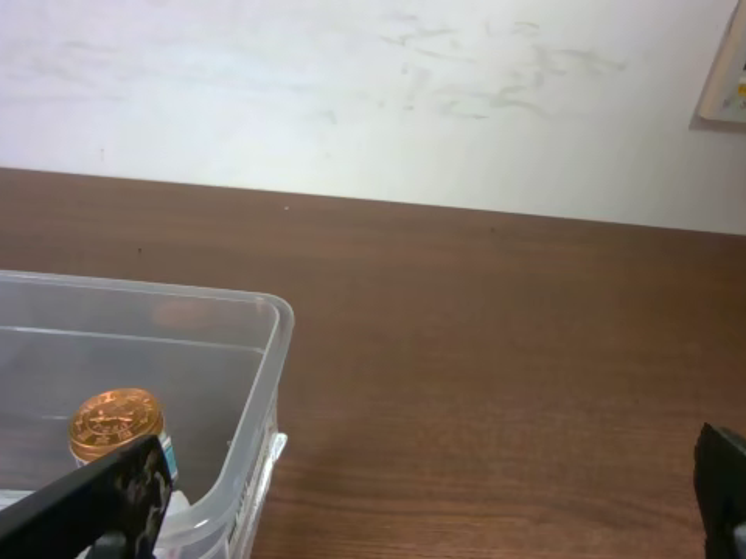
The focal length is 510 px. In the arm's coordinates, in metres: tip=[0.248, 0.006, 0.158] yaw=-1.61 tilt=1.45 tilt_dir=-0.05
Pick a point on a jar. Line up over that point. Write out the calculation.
Jar: pixel (114, 423)
Spot straight below the gripper: below the image
Offset right in the image ≈ -0.128 m
Offset up in the image ≈ 0.100 m
Image right, in the arm's axes = (cos(yaw), sin(yaw)) = (cos(-1.61), sin(-1.61)) = (-0.039, -0.999)
Image up, in the arm's axes = (-sin(yaw), cos(yaw)) = (0.999, -0.039)
Move = offset right * image right + offset up * image up = -0.128 * (-0.039, -0.999) + 0.100 * (0.999, -0.039) = (0.105, 0.124) m
New position = tip + move = (0.248, 0.006) + (0.105, 0.124) = (0.353, 0.130) m
Length of the move = sqrt(0.105^2 + 0.124^2) = 0.162 m
Lined up already (within 0.02 m)? 0.162 >= 0.02, so no
